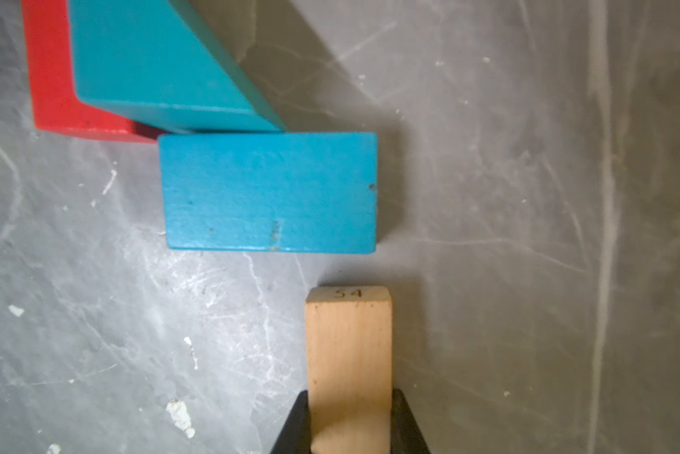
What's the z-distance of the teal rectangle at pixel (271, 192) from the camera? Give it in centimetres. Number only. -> 7.4
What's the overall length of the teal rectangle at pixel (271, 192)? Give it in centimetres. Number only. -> 5.9
